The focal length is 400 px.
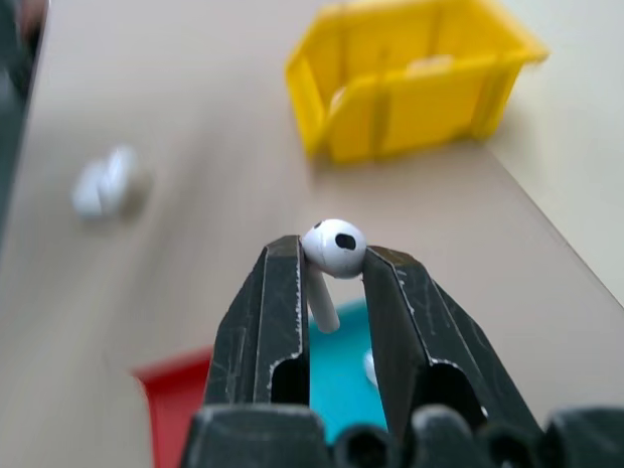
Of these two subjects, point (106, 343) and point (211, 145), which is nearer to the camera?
point (106, 343)

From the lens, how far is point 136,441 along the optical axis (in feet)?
0.665

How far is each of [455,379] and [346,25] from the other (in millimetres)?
332

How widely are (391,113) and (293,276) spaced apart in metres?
0.240

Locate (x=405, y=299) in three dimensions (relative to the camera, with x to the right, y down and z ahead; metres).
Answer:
(0.016, 0.011, 0.069)

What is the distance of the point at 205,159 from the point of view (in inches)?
12.75

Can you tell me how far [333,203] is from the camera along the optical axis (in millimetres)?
297

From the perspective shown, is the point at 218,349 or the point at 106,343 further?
the point at 106,343

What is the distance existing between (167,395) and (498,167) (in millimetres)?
289

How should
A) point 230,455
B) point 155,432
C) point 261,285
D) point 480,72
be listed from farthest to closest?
point 480,72 → point 155,432 → point 261,285 → point 230,455

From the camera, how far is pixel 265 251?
85 mm

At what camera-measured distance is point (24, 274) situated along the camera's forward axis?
26.1 cm

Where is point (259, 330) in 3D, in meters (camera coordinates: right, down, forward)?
(-0.008, 0.015, 0.062)

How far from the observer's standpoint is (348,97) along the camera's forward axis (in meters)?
0.272

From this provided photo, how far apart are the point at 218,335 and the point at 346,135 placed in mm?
257

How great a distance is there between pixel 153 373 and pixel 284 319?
0.636ft

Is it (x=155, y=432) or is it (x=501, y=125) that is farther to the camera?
(x=501, y=125)

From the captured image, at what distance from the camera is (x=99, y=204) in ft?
0.965

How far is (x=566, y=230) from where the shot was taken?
28.3 cm

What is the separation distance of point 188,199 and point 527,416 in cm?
27.7

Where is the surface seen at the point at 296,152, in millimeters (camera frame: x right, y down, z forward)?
(-13, -67, 327)

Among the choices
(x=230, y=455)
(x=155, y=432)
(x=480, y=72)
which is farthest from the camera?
(x=480, y=72)

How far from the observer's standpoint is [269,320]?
2.48 inches
